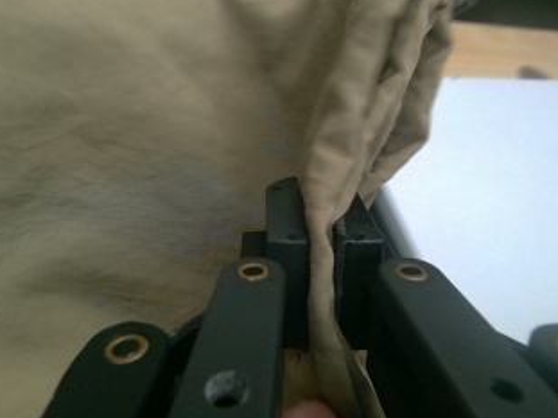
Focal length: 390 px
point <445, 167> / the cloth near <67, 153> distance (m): 0.227
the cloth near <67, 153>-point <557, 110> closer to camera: cloth near <67, 153>
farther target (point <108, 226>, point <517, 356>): point <108, 226>
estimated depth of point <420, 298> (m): 0.068
